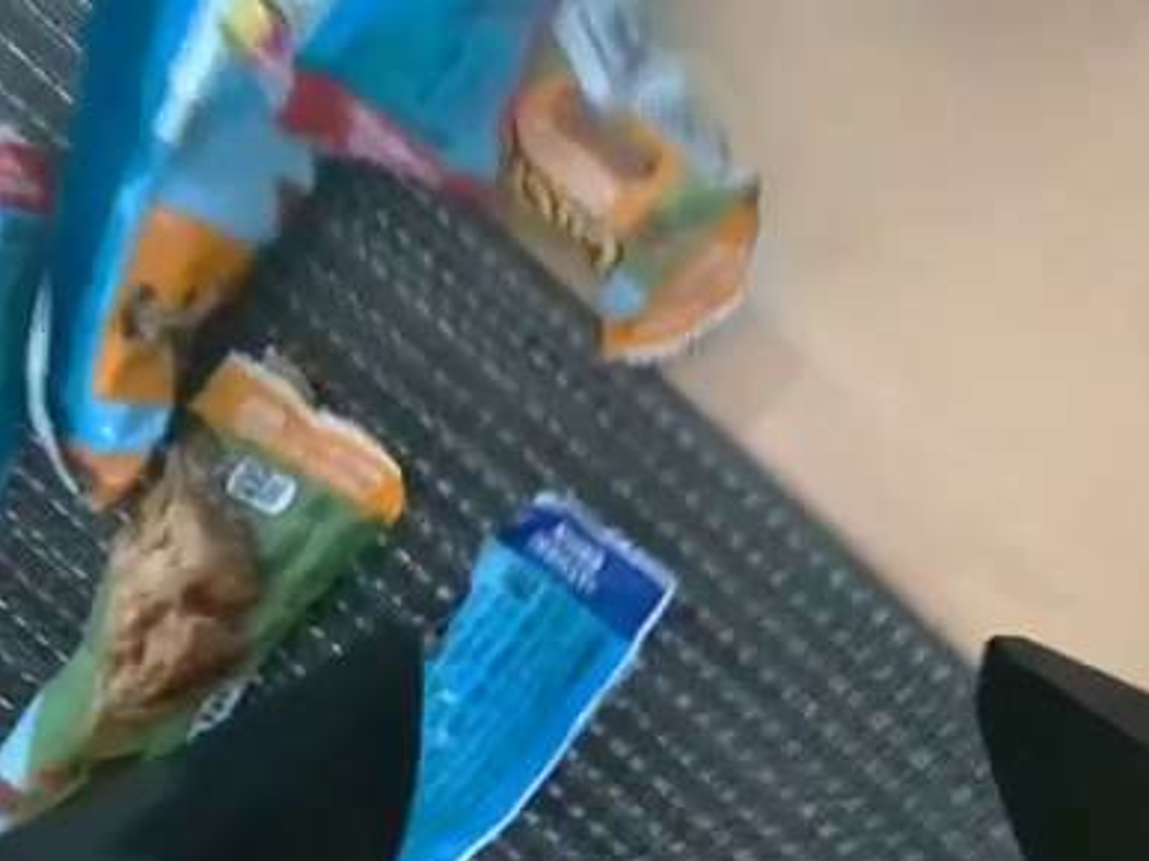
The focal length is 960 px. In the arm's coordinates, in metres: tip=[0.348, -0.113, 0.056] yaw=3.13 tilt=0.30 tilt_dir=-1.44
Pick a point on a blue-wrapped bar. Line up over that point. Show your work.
Blue-wrapped bar: at (503, 690)
Where the gripper would land: (688, 608)
Offset right in the picture ≈ -0.031 m
Offset up in the picture ≈ -0.010 m
Picture right, in the arm's axes = (cos(yaw), sin(yaw)) = (cos(3.13), sin(3.13)) = (-1.000, 0.012)
Picture up, in the arm's axes = (-sin(yaw), cos(yaw)) = (-0.012, -1.000)
Move = offset right × picture right + offset up × picture up = -0.031 × (-1.000, 0.012) + (-0.010) × (-0.012, -1.000) = (0.031, 0.010) m
New position = tip + move = (0.348, -0.113) + (0.031, 0.010) = (0.379, -0.103) m
Distance to move = √(0.031² + 0.010²) = 0.033 m
Lined up to begin with (within 0.02 m)? 0.033 ≥ 0.02, so no
